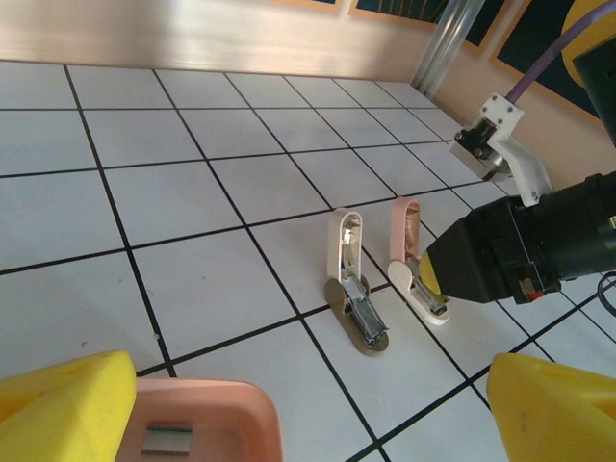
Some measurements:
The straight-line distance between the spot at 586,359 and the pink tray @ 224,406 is 33.9 cm.
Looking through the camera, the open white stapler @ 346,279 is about 29.7 cm away.
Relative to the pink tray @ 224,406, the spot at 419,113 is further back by 45.9 cm.
